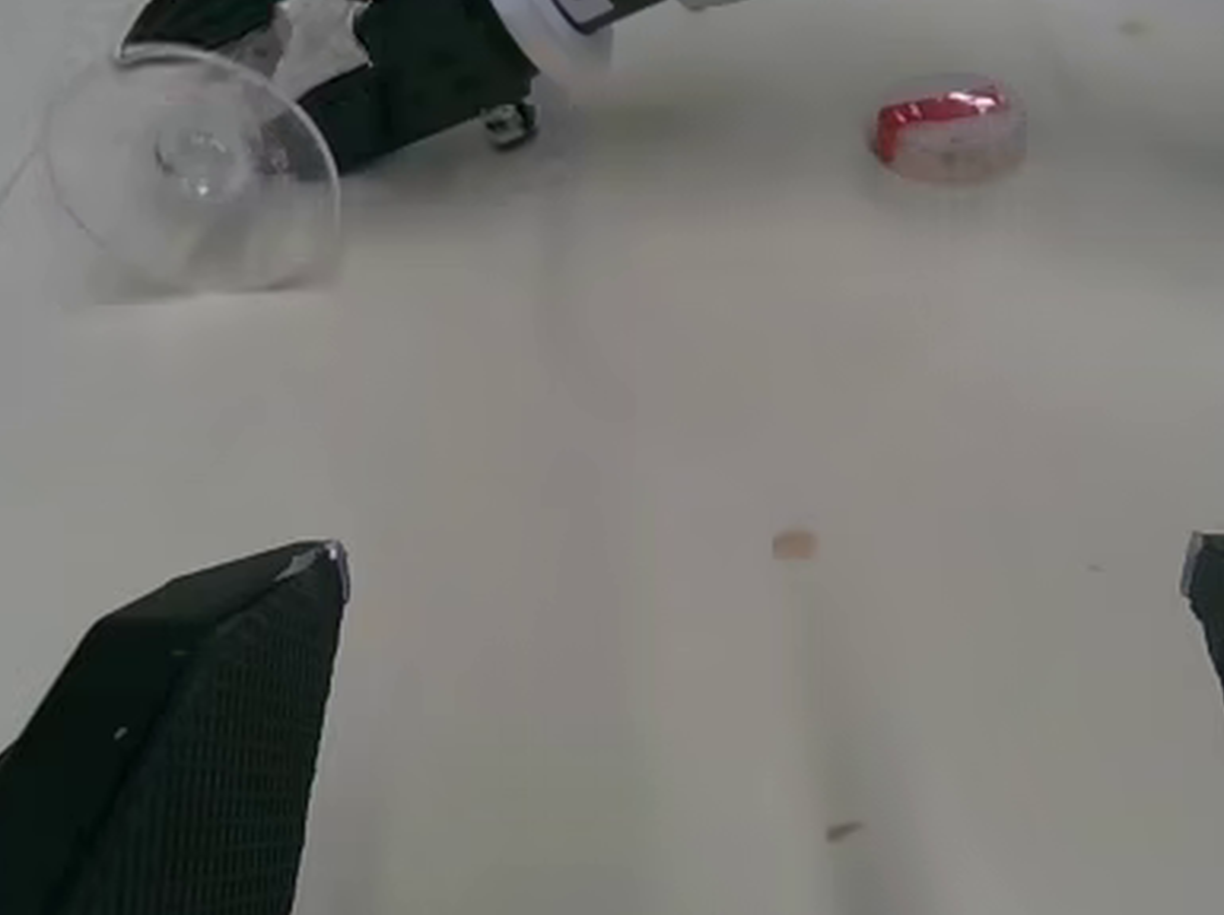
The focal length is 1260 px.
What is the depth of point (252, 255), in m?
0.32
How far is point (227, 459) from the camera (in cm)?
27.0
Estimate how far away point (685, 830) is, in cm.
20.0
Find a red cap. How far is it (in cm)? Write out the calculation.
Pixel: (945, 131)
Opposite edges: (869, 130), (1025, 130)
Apparent size = 1025 - 869 = 156 px
True size ≈ 4.0 cm
Distance from the camera = focal length × true size / apparent size = 1260 × 4.0 / 156 = 32.3 cm
